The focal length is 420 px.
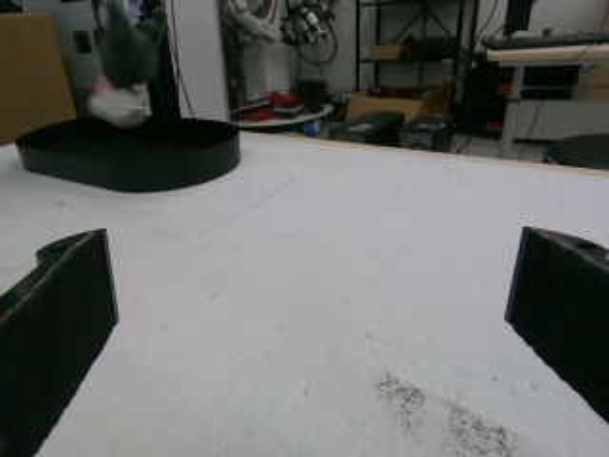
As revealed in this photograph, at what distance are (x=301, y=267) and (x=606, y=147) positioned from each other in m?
1.07

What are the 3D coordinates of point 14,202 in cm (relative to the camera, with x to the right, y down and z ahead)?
(-27.1, -2.4, 36.0)

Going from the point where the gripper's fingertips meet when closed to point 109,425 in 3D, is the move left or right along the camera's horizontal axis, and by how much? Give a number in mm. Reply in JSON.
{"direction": "left", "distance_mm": 73}

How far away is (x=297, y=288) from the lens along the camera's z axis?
22.8 cm

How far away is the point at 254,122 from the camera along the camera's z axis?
291.5cm

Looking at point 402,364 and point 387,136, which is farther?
point 387,136

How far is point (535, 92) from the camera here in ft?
7.52

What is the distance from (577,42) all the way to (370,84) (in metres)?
2.08

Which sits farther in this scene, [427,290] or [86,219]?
[86,219]

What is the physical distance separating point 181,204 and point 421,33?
122.49 inches

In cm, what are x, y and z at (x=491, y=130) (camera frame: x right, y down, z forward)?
(114.3, -60.3, 265.0)

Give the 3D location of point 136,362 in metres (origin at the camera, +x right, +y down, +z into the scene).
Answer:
(-0.076, 0.061, 0.180)

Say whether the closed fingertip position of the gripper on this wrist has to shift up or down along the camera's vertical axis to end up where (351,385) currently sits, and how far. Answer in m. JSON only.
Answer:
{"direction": "down", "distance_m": 0.056}

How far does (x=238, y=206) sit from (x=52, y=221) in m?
0.15

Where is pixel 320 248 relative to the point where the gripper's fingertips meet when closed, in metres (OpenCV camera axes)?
(0.011, 0.006, 0.153)

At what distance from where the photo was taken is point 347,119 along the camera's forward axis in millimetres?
2727

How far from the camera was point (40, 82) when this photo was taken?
4.818 feet

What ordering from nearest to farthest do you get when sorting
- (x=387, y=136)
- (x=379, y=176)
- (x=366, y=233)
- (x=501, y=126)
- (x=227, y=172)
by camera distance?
(x=366, y=233) < (x=379, y=176) < (x=227, y=172) < (x=387, y=136) < (x=501, y=126)

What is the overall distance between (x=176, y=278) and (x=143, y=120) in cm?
35.7

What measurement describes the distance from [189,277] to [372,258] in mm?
110

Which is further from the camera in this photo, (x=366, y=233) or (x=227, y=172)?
(x=227, y=172)

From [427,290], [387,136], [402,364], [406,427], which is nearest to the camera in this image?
[406,427]

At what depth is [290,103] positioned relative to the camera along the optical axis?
3.02m

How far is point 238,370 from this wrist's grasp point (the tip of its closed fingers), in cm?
8.7

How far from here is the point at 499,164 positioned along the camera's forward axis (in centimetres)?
38.5

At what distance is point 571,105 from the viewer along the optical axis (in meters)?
1.61

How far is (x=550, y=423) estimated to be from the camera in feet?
0.50
